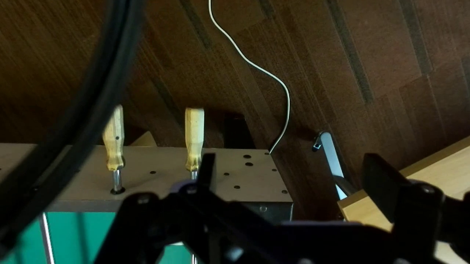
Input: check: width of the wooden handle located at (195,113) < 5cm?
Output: Yes.
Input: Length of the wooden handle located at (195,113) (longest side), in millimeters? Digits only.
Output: 120
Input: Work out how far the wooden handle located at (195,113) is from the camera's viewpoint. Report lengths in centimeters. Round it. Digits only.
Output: 49
